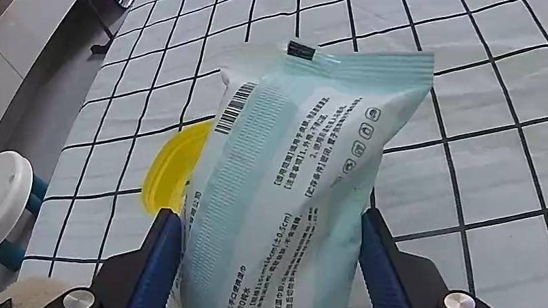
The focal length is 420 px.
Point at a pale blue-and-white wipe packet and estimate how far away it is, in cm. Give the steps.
Position in the image: (279, 187)
Edge pixels: (193, 172), (361, 230)
Apparent size = sqrt((361 - 193)^2 + (230 - 172)^2) = 178 px
Actual size: about 4.8 cm
Distance from the camera = focal length * actual size / apparent size = 420 * 4.8 / 178 = 11.3 cm
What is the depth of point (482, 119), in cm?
18.9
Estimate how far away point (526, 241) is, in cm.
14.5
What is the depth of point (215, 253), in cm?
10.7
